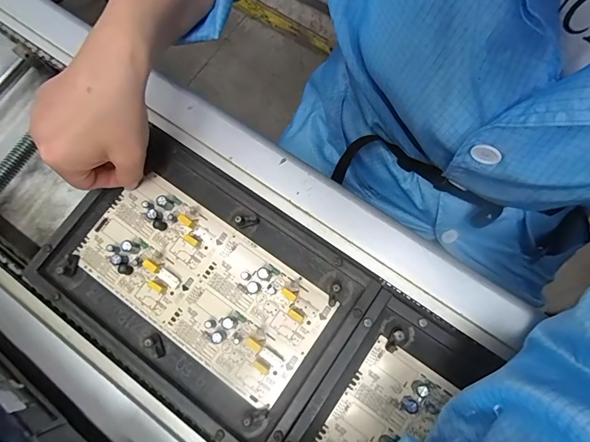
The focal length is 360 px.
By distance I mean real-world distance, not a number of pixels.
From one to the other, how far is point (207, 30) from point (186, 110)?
0.074 meters

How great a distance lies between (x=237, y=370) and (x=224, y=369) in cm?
1.1

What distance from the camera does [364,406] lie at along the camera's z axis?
0.927 feet

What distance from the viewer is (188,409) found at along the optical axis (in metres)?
0.283

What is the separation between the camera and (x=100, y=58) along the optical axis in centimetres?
24.6

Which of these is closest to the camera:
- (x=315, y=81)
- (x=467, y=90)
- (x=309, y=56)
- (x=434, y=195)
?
(x=467, y=90)

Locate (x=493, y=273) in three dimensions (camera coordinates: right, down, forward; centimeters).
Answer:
(27.0, 7.1, 49.3)

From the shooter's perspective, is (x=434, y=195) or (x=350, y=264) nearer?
(x=350, y=264)

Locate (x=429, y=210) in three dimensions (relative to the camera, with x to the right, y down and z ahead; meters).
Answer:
(0.160, -0.013, 0.431)

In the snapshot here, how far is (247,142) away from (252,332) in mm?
166

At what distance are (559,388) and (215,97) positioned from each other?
124.5 cm

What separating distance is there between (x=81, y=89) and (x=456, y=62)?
251mm

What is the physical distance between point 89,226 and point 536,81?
0.361 meters

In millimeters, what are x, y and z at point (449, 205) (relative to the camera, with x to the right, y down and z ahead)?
(178, -18, 418)

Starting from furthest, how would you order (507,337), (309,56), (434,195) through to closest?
(309,56), (434,195), (507,337)

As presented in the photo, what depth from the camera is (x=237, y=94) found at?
1251 millimetres

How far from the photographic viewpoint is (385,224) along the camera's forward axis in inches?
11.91

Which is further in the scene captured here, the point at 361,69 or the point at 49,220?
the point at 49,220

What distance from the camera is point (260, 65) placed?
1.285 m

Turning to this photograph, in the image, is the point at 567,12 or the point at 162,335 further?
the point at 162,335

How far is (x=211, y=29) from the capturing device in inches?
13.01

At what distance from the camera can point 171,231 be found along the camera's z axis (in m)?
0.322

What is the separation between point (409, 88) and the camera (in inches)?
10.40
